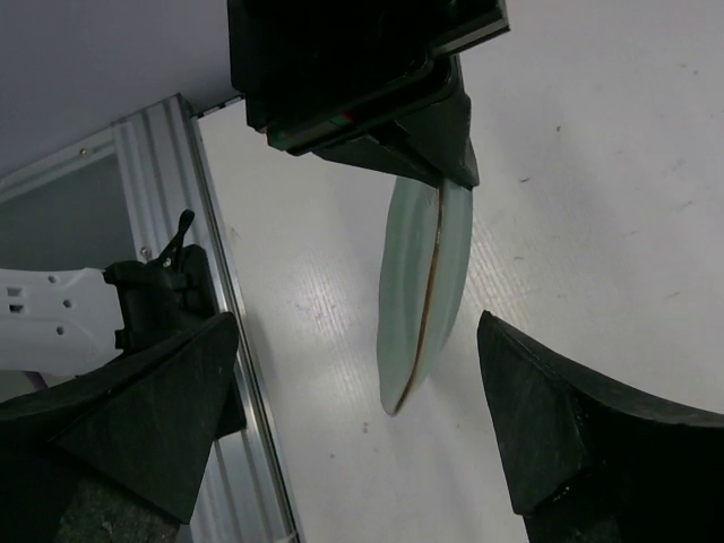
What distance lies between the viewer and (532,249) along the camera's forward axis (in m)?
0.419

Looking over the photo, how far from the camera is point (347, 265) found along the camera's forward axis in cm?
44.9

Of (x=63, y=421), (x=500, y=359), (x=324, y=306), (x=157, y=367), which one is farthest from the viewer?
(x=324, y=306)

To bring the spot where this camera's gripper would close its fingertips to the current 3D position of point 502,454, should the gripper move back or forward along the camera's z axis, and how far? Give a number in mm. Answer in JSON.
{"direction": "back", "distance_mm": 27}

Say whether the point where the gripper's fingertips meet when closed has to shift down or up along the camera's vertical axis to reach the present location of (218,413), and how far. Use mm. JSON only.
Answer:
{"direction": "down", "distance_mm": 25}

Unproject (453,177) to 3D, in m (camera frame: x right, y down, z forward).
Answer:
(0.033, -0.037, 0.179)

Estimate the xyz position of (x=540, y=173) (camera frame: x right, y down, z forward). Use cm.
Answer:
(16.6, -9.4, 43.5)

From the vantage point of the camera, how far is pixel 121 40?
1.464 ft

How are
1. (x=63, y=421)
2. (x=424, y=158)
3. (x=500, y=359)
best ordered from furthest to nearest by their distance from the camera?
(x=424, y=158)
(x=500, y=359)
(x=63, y=421)

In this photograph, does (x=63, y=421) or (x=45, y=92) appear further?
(x=45, y=92)

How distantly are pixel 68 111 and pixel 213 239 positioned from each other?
0.763 ft

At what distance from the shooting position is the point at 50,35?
16.48 inches

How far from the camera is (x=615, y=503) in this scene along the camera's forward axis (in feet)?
0.214

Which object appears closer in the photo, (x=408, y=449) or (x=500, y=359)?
(x=500, y=359)

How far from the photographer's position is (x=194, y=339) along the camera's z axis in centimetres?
11.7

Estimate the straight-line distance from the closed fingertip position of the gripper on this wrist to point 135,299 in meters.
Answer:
0.246

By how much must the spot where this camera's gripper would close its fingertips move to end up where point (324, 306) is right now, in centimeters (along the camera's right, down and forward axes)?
(-4.2, 1.8, 29.4)

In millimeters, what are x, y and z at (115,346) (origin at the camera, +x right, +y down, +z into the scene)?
(-177, 54, 306)

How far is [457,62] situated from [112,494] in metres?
0.129

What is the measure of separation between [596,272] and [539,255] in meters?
0.052

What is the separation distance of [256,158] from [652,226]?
40.7 cm

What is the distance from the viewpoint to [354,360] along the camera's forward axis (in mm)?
426

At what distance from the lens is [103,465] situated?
0.077m

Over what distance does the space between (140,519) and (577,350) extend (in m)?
0.379

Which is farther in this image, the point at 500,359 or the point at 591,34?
the point at 591,34

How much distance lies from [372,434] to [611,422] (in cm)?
36.6

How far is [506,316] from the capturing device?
40.9 centimetres
